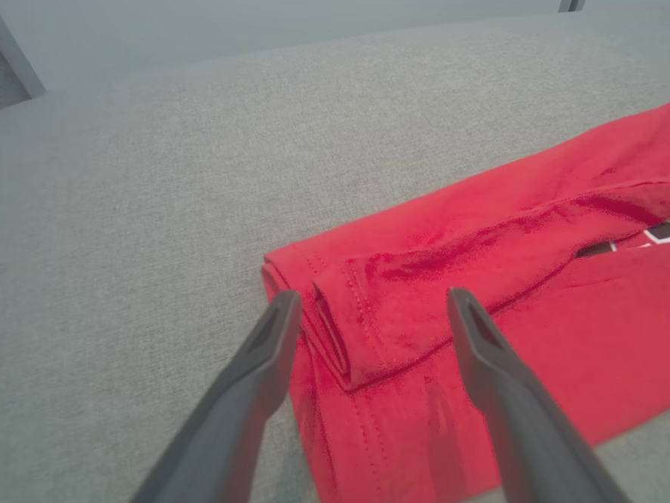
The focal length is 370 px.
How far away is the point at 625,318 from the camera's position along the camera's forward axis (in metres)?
0.146

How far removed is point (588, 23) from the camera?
345mm

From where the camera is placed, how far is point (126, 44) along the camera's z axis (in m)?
0.587

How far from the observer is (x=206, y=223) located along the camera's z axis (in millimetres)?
211

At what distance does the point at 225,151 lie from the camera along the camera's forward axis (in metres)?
0.251

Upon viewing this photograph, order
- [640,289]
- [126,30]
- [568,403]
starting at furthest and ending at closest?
[126,30], [640,289], [568,403]

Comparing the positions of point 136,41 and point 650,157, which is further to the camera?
point 136,41

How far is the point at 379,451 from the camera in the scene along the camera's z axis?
12.3cm

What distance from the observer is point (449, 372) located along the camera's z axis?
0.136 m

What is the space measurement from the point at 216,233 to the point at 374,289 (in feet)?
0.341

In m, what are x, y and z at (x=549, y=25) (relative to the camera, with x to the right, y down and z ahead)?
(0.218, -0.231, 0.349)

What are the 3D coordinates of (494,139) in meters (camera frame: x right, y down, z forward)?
(0.103, -0.072, 0.231)

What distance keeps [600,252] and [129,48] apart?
2.253ft

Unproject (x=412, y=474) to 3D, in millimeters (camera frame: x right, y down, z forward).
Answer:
(26, 74, 121)

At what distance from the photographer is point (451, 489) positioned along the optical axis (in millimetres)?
121

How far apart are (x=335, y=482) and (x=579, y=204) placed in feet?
0.521

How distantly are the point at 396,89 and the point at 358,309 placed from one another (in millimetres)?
213

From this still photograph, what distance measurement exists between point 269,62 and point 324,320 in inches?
11.16

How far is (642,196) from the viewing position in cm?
16.9

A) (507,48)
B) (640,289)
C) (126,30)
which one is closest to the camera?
(640,289)

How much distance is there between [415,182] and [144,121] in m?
0.211

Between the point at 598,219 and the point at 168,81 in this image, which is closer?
the point at 598,219
